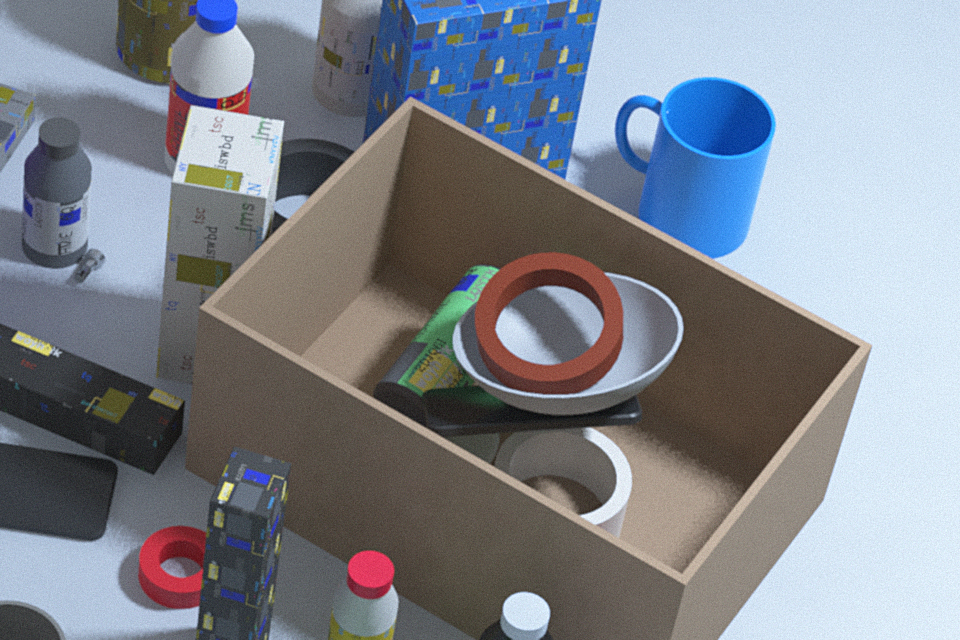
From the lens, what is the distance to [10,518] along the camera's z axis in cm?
231.2

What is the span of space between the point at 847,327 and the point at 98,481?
0.589 meters

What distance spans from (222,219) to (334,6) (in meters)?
0.317

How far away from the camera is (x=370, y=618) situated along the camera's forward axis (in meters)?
2.200

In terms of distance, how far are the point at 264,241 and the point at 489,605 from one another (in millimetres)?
301

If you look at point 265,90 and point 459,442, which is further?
point 265,90

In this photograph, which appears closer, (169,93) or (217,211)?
(217,211)

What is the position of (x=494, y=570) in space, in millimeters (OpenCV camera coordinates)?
(10, 167, 2242)

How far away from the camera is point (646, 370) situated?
230.3cm

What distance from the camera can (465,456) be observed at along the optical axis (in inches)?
86.13

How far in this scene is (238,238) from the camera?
2.306 m

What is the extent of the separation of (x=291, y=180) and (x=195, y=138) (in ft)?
0.825

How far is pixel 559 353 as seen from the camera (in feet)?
7.681

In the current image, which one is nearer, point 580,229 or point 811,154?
point 580,229

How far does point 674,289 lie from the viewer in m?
2.366

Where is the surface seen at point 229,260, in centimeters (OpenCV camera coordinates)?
(-17.3, -4.1, 232.3)

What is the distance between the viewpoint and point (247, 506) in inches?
83.08
